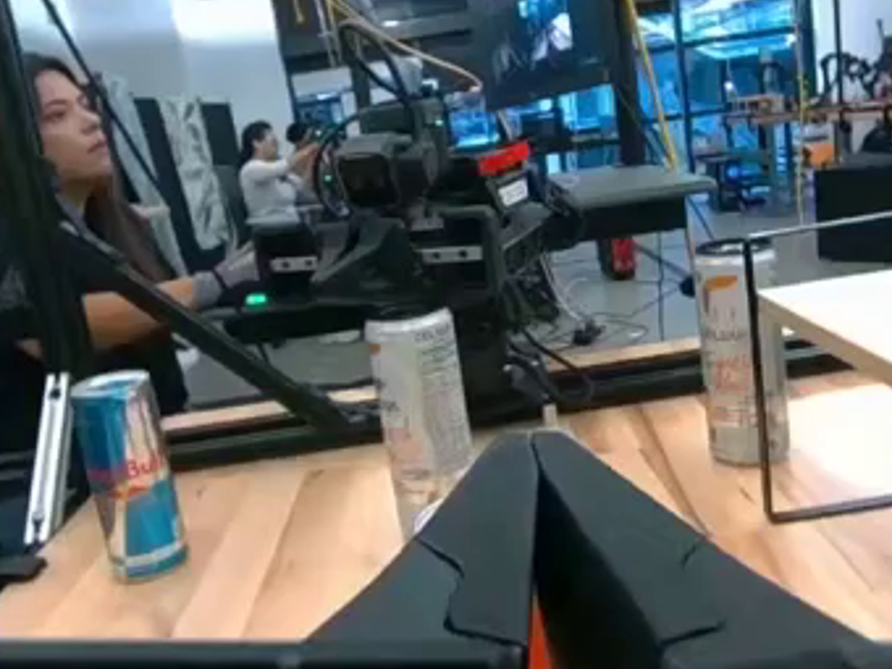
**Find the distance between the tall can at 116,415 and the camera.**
54.1 cm

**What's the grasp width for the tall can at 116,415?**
5.0 cm

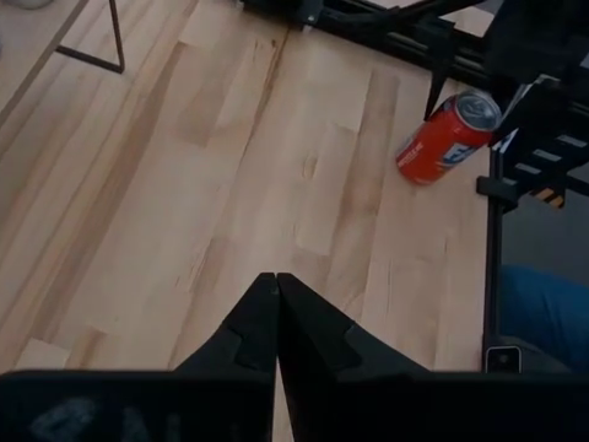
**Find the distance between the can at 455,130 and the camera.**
42.9 cm

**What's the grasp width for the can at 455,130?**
6.0 cm

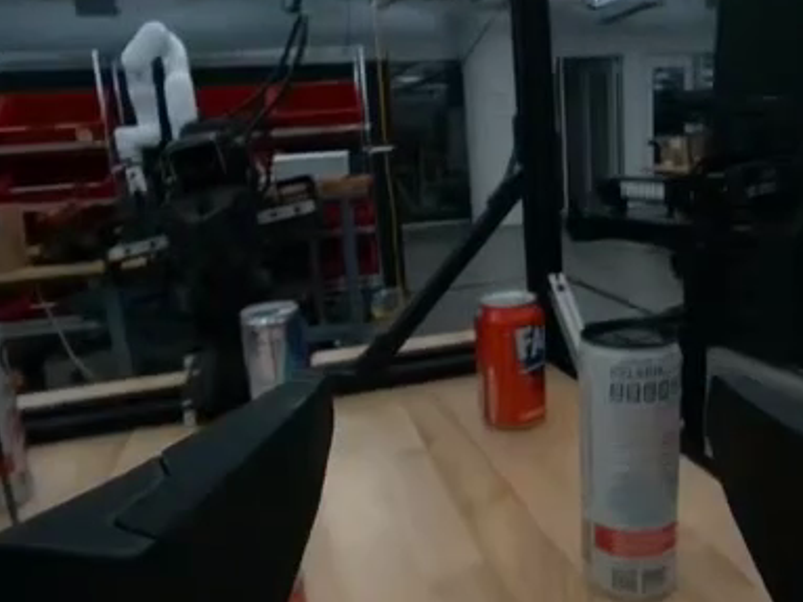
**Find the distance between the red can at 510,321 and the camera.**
62.2 cm

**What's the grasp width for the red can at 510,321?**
6.3 cm

